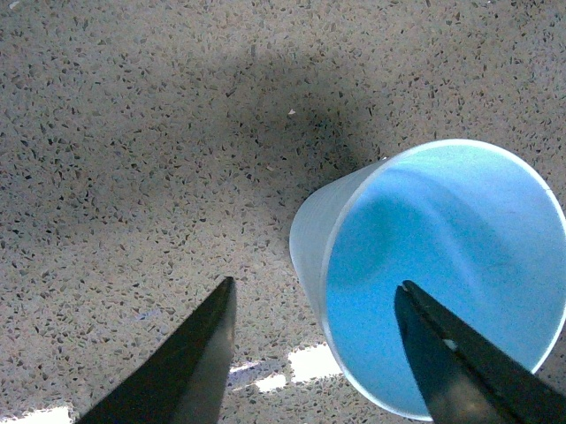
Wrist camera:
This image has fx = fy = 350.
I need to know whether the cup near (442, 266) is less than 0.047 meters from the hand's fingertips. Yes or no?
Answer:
no
